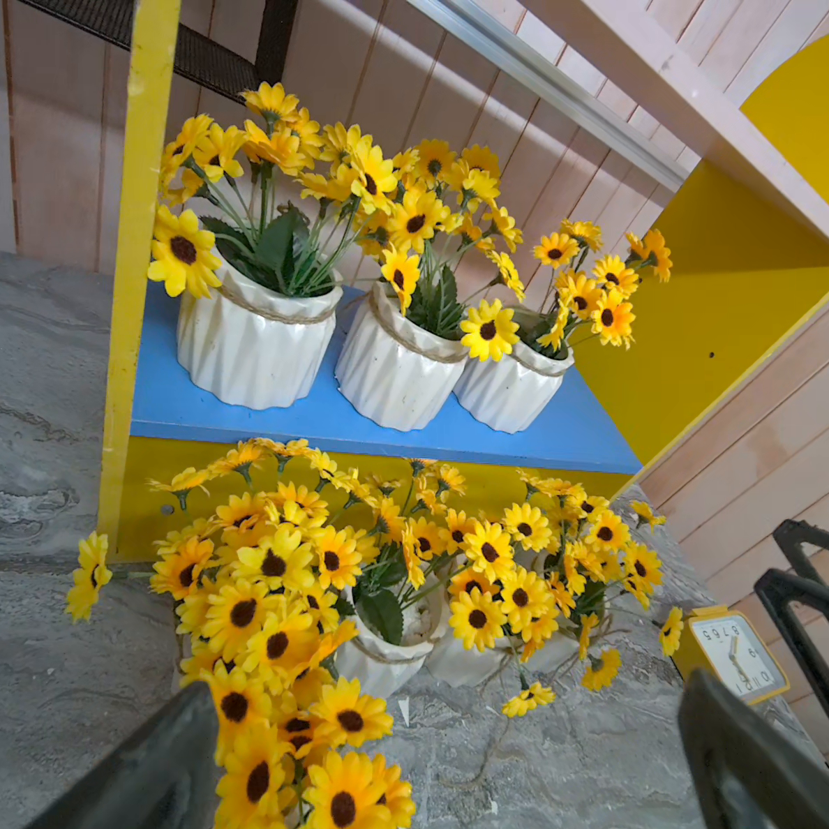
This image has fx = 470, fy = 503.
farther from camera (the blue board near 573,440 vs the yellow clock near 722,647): yellow clock
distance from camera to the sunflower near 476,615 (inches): 12
